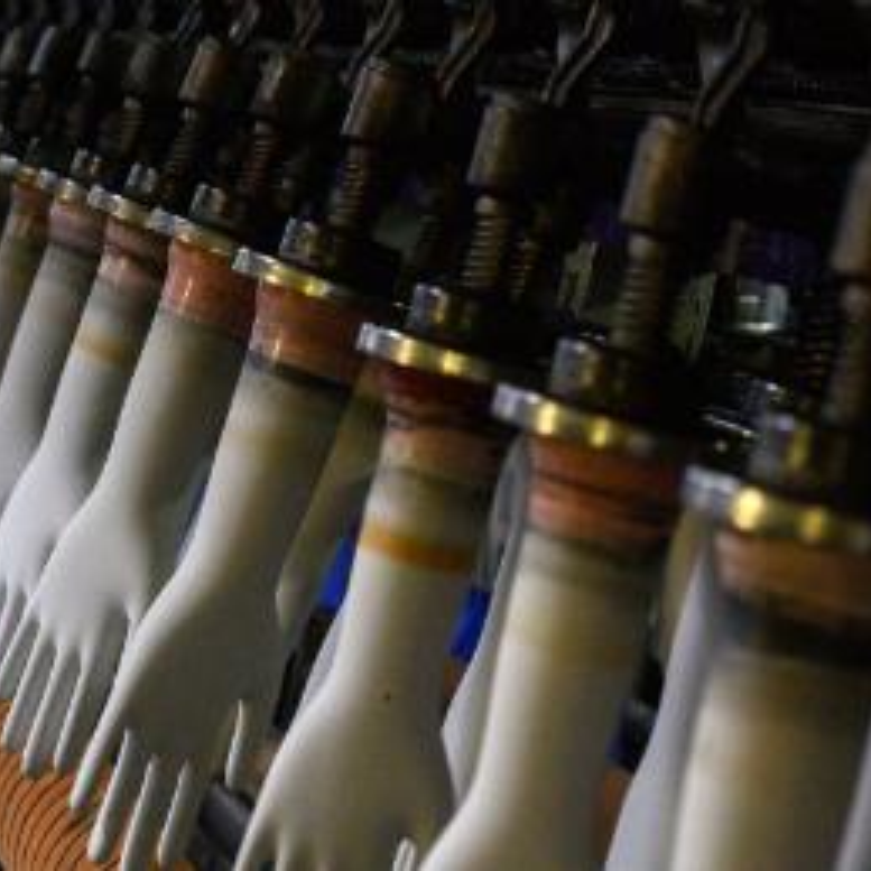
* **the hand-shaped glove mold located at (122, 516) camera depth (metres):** 2.42
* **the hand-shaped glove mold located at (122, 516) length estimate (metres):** 0.37
